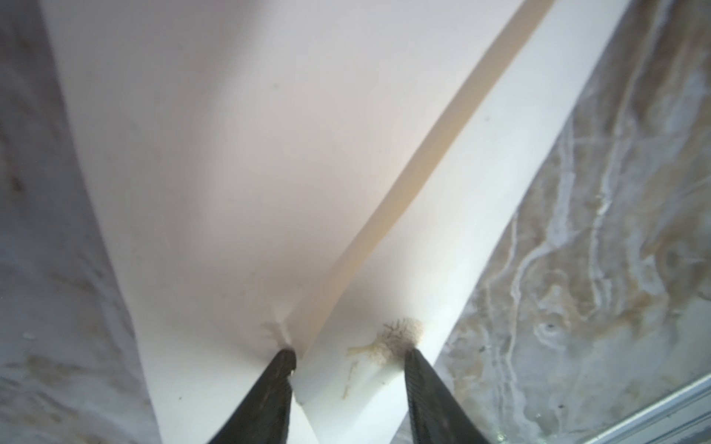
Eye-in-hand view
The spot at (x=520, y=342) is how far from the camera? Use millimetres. roughly 101 mm
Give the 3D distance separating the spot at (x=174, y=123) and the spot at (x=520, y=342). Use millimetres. roughly 135 mm
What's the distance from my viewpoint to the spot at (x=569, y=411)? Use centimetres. roughly 13.0 cm
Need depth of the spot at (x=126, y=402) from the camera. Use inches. roughly 4.0 in
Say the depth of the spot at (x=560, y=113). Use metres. roughly 0.061 m
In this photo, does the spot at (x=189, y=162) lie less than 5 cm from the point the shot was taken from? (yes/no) no
